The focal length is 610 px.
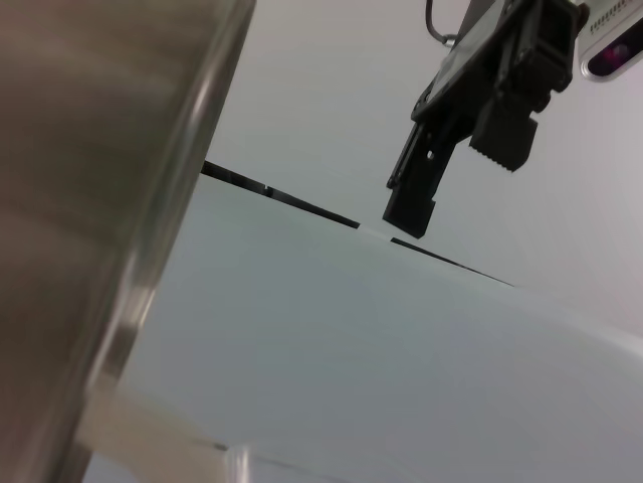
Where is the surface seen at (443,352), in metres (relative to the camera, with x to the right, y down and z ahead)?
(0.128, 0.122, 0.677)

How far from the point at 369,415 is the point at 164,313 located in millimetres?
226

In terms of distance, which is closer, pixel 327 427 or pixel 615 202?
pixel 327 427

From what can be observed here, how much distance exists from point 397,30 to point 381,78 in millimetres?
55

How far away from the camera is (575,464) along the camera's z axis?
2.144ft

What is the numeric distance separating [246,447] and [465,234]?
0.388 m

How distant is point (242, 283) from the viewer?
0.641 meters

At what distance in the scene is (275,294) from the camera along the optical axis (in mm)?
646

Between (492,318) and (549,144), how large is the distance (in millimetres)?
220

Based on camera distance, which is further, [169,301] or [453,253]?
[453,253]

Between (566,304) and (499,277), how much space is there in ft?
0.319

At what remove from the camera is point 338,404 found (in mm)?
603

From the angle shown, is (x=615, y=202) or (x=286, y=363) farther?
(x=615, y=202)

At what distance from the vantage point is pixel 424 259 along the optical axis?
2.442 feet

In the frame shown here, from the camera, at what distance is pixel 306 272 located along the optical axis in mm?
674

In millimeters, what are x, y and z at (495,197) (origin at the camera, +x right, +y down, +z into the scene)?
(209, -56, 760)

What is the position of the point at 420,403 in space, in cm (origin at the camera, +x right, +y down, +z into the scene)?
(9.6, 16.6, 63.4)

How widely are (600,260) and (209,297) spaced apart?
504 mm

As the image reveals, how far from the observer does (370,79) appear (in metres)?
0.708

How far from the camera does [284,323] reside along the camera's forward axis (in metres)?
0.632

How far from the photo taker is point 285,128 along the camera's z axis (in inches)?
28.74
